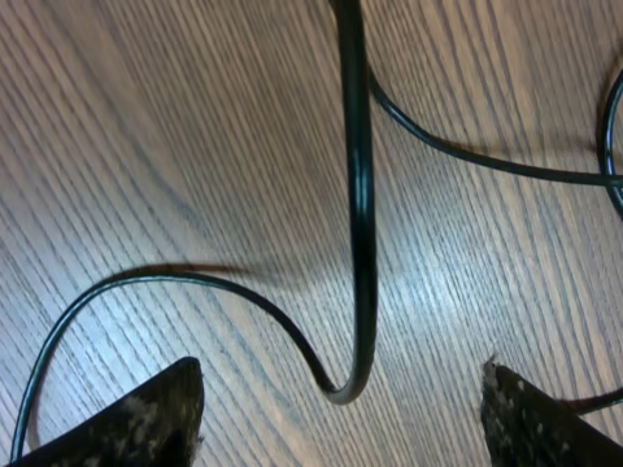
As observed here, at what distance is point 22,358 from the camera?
212 mm

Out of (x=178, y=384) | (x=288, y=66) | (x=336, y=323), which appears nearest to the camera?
(x=178, y=384)

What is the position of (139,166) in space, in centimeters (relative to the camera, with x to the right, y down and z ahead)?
(-7.6, -3.0, 19.4)

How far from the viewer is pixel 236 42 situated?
0.600 ft

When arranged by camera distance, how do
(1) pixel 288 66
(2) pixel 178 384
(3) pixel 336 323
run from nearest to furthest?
(2) pixel 178 384 → (1) pixel 288 66 → (3) pixel 336 323

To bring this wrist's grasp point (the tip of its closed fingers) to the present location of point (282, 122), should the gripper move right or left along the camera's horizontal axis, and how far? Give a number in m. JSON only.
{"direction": "left", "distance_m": 0.020}

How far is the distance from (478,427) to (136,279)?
188 mm

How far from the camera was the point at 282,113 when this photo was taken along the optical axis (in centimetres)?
18.8

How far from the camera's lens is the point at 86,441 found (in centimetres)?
6.2

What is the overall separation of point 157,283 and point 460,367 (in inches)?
6.09

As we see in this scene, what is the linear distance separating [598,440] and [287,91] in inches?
6.57

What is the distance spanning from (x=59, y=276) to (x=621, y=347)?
11.09 inches

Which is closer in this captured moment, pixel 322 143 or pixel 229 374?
pixel 322 143

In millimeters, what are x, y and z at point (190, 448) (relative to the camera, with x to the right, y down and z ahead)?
(-26, 46, 92)

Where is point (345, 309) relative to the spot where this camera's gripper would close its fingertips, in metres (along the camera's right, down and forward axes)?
(0.009, 0.003, 0.110)

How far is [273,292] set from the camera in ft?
0.669

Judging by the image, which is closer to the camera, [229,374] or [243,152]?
[243,152]

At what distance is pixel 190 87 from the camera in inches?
7.36

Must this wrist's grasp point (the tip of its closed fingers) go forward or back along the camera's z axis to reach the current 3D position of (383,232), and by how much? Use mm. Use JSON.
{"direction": "forward", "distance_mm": 102}

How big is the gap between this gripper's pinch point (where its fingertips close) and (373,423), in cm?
14.0

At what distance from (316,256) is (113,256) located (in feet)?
0.305

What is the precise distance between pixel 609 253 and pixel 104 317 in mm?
248

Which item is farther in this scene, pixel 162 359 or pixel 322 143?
pixel 162 359

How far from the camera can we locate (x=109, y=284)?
203mm

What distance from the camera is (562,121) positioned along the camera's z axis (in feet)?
0.610

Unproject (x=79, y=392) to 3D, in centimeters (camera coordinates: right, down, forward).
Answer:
(-11.3, 7.8, 21.5)

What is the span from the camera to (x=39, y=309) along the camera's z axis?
0.681ft
